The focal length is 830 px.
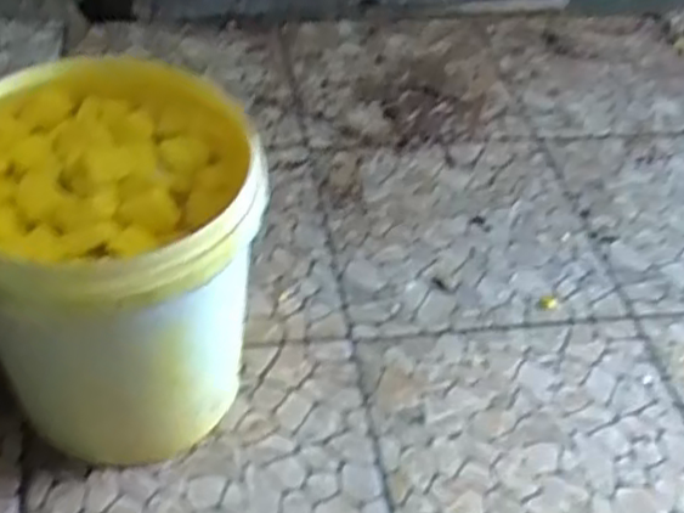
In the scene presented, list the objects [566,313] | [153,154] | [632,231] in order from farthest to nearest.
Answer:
1. [632,231]
2. [566,313]
3. [153,154]

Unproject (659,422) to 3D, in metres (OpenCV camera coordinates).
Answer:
(0.390, 0.204, 1.037)

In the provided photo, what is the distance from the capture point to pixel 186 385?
2.901 ft

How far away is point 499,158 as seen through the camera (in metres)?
1.374

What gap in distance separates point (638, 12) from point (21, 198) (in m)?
1.463

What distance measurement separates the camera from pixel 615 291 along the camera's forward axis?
1.183 m

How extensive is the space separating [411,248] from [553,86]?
0.528 metres

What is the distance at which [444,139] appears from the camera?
141.9 centimetres

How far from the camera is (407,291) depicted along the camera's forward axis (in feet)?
3.795

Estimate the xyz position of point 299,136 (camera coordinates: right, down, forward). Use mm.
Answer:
(-69, -194, 1338)

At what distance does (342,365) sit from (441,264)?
234mm

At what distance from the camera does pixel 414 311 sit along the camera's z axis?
44.16 inches

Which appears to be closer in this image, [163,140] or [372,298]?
[163,140]

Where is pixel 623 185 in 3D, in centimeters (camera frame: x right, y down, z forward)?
(45.3, -11.5, 134.8)

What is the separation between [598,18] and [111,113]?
1198mm

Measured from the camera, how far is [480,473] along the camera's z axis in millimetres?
968

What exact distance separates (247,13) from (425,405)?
92.8 cm

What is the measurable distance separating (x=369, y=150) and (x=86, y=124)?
637 mm

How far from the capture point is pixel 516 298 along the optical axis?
3.810 feet

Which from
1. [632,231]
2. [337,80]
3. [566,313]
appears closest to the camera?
[566,313]

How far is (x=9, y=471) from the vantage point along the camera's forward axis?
90.8cm

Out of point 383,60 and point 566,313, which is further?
point 383,60

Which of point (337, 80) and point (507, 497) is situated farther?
point (337, 80)
